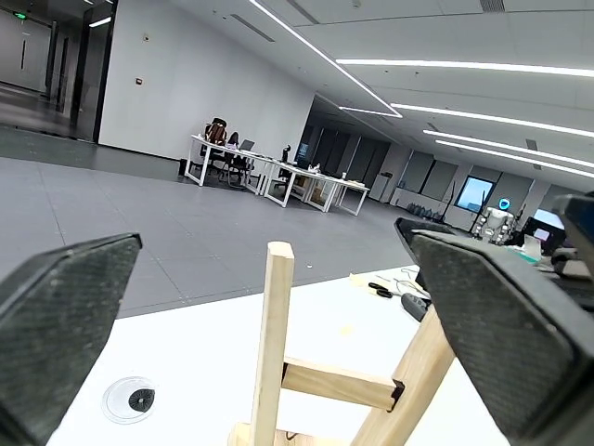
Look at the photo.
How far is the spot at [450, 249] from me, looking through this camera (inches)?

2.9 inches.

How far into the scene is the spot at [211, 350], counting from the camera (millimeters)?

396 millimeters.

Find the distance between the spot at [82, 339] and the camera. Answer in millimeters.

69 millimeters.

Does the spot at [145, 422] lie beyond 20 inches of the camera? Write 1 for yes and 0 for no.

0

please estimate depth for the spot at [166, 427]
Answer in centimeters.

28.1 centimeters.

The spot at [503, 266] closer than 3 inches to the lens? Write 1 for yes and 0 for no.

1

